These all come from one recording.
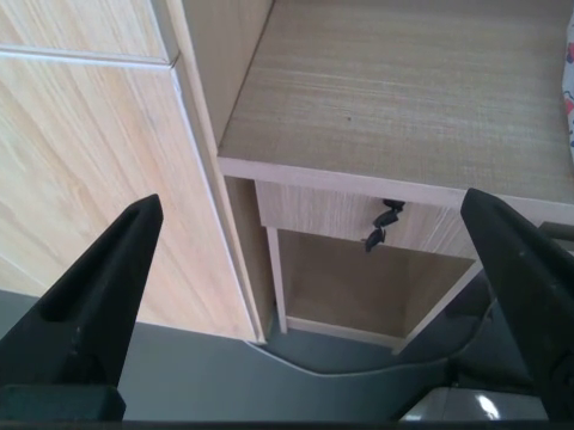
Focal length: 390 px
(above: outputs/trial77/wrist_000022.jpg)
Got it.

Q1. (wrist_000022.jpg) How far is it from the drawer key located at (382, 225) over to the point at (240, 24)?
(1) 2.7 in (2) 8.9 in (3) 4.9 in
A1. (2) 8.9 in

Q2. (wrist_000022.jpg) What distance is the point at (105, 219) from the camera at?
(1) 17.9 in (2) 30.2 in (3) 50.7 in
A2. (1) 17.9 in

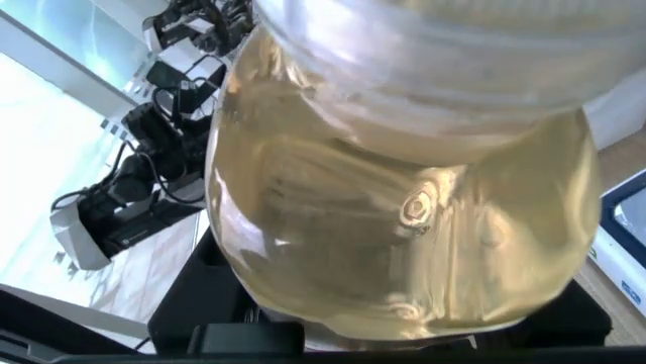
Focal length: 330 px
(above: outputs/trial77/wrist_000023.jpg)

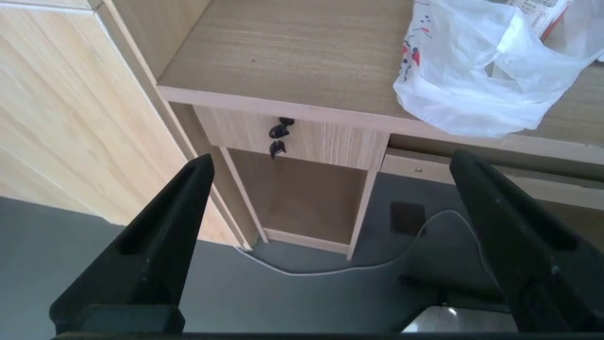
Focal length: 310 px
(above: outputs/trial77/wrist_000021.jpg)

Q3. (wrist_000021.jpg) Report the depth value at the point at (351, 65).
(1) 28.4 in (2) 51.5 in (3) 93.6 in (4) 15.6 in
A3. (4) 15.6 in

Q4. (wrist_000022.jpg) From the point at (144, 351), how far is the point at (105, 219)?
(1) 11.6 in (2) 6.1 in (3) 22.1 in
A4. (3) 22.1 in

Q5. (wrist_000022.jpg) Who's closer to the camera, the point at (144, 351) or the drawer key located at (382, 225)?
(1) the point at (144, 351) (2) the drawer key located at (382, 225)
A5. (2) the drawer key located at (382, 225)

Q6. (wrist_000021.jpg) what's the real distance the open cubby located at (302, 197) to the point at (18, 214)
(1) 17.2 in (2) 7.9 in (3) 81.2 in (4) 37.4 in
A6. (4) 37.4 in

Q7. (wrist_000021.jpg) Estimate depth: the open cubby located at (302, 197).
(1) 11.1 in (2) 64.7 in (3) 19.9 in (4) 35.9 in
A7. (4) 35.9 in

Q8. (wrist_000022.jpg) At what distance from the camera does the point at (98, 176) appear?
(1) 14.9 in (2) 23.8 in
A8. (1) 14.9 in

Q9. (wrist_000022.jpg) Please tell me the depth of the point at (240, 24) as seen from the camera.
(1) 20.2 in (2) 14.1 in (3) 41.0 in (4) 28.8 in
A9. (2) 14.1 in

